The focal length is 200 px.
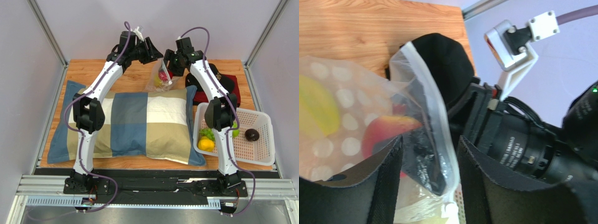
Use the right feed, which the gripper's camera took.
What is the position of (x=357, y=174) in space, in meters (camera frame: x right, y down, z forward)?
(-0.035, 0.024, 0.075)

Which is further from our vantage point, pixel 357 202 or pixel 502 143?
pixel 502 143

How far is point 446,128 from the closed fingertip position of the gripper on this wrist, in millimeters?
19

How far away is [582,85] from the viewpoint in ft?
1.939

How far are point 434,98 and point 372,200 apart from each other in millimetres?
102

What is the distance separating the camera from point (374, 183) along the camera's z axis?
0.241 ft

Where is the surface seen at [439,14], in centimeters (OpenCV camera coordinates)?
(-2.5, -27.9, 57.3)

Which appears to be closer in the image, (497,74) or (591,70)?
(591,70)

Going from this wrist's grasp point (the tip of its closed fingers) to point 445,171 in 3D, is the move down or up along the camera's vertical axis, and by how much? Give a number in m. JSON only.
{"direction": "down", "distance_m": 0.029}

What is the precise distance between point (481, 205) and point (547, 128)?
139 mm

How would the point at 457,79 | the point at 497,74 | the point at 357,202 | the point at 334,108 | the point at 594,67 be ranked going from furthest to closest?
the point at 497,74 > the point at 594,67 > the point at 457,79 > the point at 334,108 > the point at 357,202

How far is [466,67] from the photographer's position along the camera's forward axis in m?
0.421

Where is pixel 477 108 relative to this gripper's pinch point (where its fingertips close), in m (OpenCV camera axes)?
(0.035, -0.023, 0.004)

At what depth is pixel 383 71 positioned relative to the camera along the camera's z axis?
40.9cm

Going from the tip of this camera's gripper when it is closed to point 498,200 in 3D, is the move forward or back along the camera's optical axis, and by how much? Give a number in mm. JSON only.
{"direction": "back", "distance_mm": 86}

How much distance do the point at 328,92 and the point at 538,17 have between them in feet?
1.018

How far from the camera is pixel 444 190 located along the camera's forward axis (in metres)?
0.171

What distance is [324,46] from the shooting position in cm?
32.1

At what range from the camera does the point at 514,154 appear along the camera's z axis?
0.607 feet

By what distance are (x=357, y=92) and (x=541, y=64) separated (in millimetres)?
538

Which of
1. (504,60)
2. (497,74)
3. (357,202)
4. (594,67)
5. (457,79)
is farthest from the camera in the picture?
(497,74)

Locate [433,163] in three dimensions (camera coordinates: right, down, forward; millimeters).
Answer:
(-13, 44, 171)

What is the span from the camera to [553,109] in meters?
0.648

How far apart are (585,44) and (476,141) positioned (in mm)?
553

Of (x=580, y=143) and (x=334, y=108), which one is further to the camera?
(x=334, y=108)

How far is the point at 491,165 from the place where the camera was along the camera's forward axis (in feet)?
0.312

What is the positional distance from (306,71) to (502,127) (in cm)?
30.1
